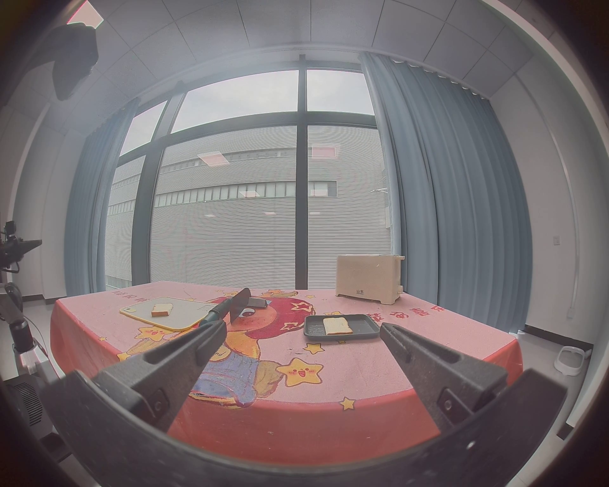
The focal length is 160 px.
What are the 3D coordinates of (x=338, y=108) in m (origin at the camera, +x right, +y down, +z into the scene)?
(0.289, -1.099, 1.091)

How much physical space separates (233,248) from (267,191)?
0.47 metres

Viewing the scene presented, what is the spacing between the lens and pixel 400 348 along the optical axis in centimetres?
7.6

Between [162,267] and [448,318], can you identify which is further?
[162,267]

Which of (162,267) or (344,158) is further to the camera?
(162,267)

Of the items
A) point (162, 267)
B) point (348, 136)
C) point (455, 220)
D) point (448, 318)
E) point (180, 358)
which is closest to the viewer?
point (180, 358)

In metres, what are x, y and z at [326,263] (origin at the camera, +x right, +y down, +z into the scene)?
(0.148, 0.125, 1.042)

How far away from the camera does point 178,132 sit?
1191 millimetres

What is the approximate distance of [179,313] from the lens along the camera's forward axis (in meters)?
0.35

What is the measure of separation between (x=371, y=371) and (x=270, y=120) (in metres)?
1.52

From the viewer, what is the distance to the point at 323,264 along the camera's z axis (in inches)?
41.05

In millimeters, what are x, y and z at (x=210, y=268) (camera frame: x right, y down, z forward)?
(-702, 187, 1146)

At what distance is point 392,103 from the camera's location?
860 mm

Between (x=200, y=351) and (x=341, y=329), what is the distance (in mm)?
301

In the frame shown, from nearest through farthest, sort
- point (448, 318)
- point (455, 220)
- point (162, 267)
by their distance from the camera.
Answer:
point (448, 318), point (455, 220), point (162, 267)

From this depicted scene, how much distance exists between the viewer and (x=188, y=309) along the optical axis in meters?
0.39

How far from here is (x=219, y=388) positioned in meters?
0.15

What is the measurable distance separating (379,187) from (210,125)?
1.50 m

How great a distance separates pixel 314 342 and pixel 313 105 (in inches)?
60.85

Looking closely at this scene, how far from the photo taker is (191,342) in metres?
0.06

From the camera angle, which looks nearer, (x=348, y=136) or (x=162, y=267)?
(x=348, y=136)

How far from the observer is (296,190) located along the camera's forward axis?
1029 mm

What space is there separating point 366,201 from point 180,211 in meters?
1.47
